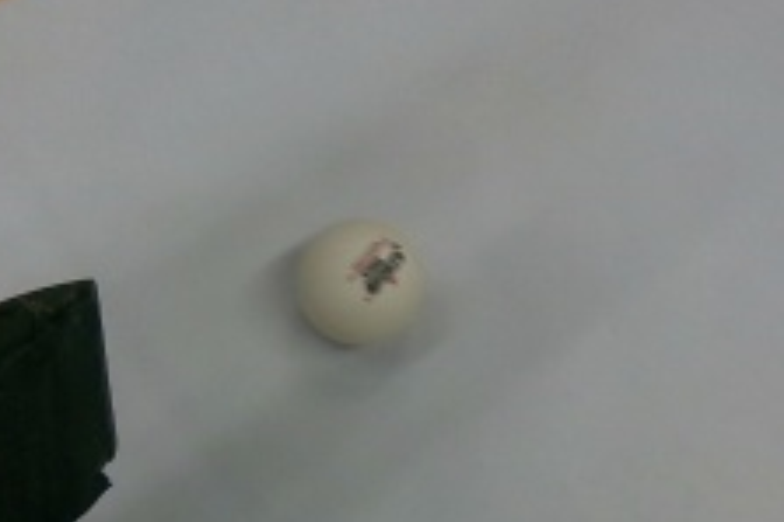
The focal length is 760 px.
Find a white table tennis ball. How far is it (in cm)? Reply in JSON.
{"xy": [358, 282], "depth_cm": 22.4}
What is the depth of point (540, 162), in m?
0.29
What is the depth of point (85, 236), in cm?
25.8
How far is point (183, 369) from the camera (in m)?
0.25
